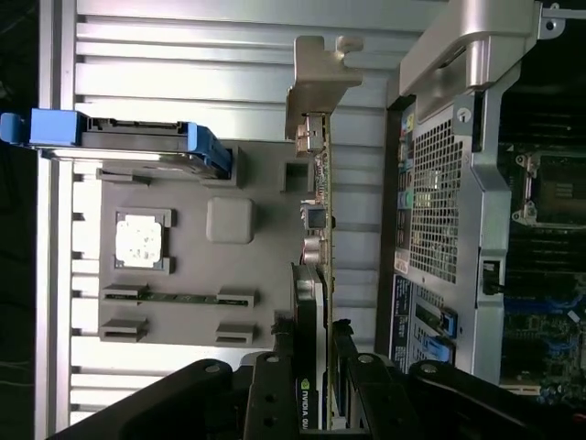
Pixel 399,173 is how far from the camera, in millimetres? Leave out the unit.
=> 352
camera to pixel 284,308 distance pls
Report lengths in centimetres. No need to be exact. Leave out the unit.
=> 37
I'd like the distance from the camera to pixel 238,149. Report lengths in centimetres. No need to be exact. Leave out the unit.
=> 33
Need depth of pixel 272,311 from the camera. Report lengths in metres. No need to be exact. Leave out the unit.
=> 0.37
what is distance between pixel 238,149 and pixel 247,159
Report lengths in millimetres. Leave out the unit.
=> 36
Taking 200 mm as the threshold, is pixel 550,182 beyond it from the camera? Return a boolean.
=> true
